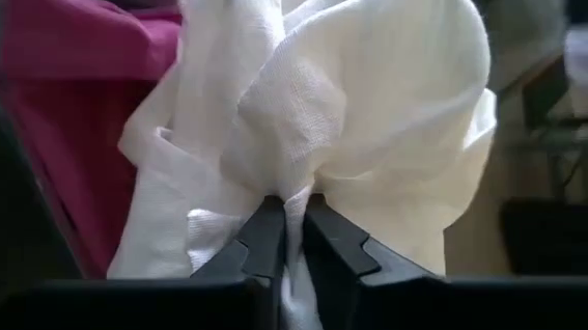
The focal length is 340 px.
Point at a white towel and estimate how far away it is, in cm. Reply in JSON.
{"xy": [322, 97], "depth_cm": 9.8}
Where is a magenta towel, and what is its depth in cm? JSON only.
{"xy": [88, 52], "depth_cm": 13.4}
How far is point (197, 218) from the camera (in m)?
0.105
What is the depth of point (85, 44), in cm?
13.3
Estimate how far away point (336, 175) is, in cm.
10.7
